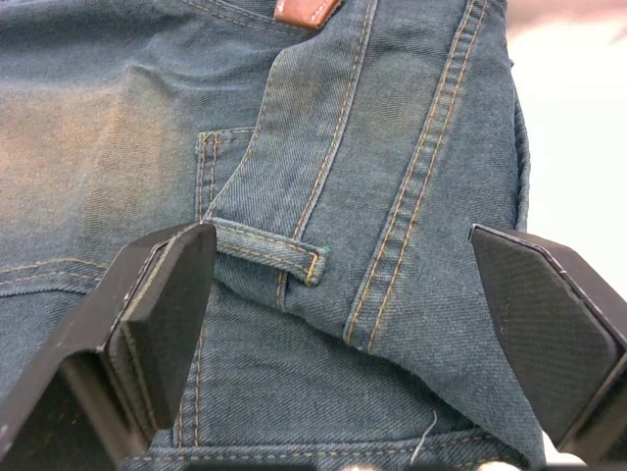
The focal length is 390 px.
I need to know which of the surface at x=400, y=19 and the surface at x=392, y=295 is farther from the camera.
surface at x=400, y=19
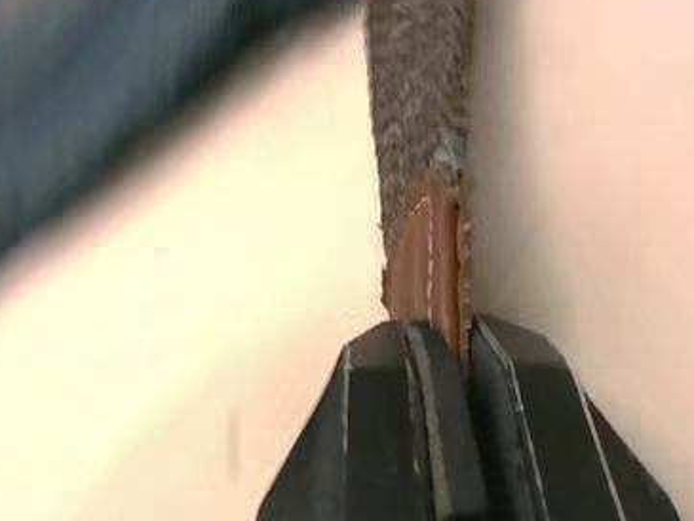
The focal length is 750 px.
I need to know which of the surface at x=402, y=181 and the surface at x=386, y=436 is farther from the camera.
surface at x=402, y=181
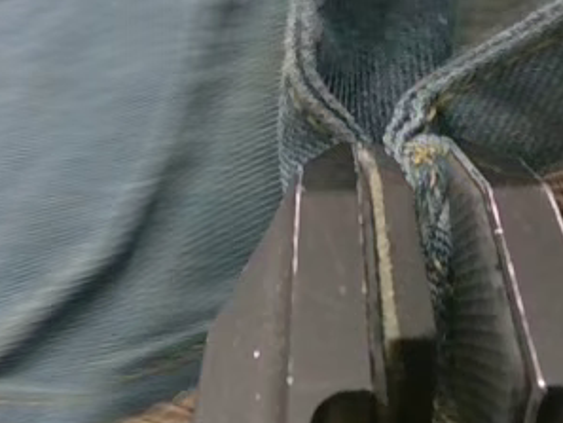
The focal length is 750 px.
I need to know which of the surface at x=400, y=4 and the surface at x=190, y=296 is farther from the camera.
surface at x=190, y=296
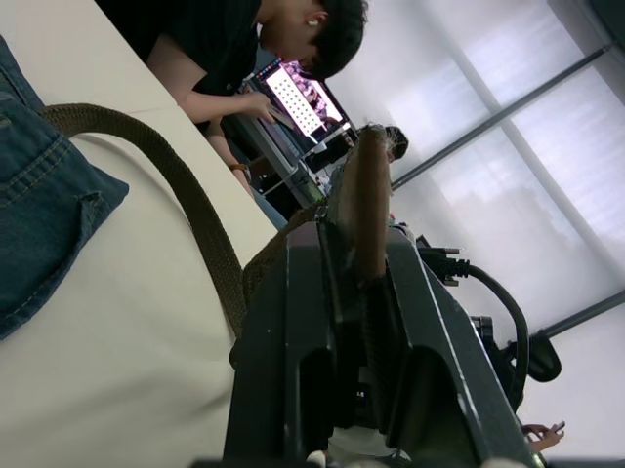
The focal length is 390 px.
I need to know which of the surface at x=219, y=50 and the surface at x=10, y=262 is farther from the camera.
surface at x=219, y=50
